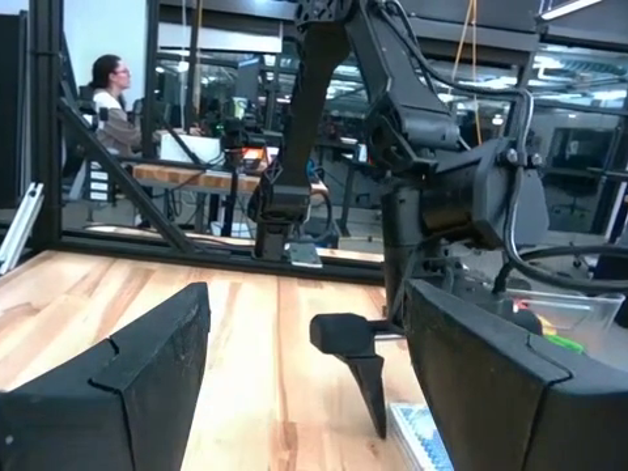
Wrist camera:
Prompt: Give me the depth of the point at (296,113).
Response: ~57.7 cm

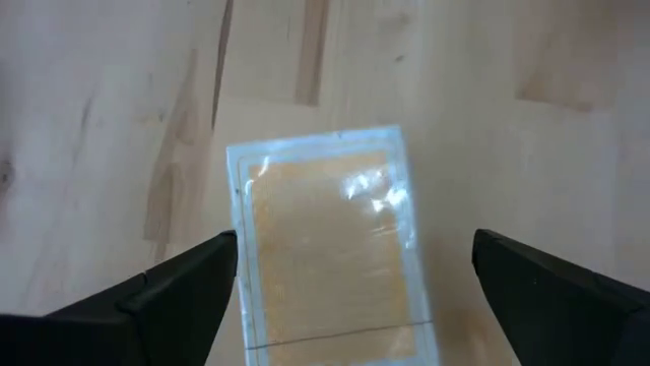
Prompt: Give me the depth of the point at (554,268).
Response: ~7.6 cm

